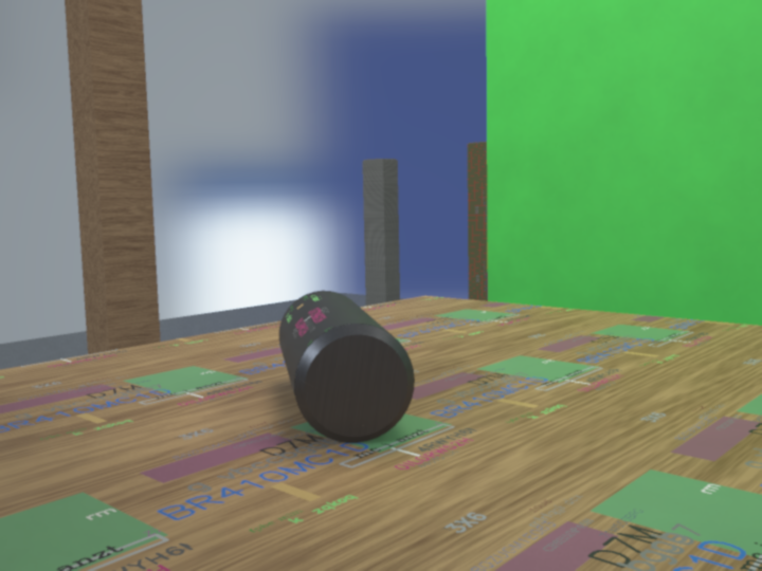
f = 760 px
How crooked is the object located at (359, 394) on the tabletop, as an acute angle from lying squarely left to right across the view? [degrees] 79 deg
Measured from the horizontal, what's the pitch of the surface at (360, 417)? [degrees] 90 deg
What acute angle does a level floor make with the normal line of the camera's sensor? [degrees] 7 deg
